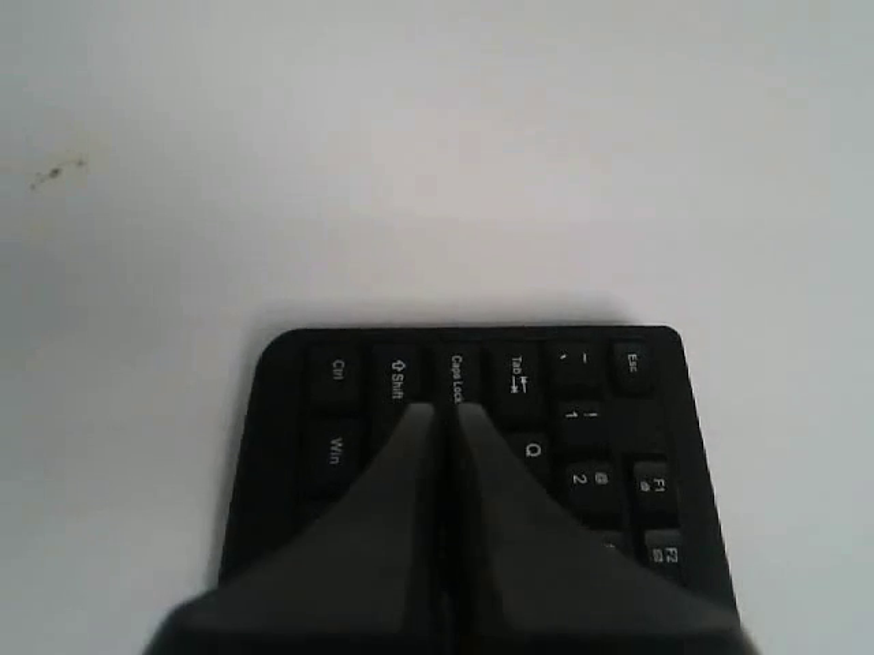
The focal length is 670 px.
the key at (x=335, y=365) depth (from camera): 8.2 inches.
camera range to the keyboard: 8.2 inches.
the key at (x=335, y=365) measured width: 0.6 inches.
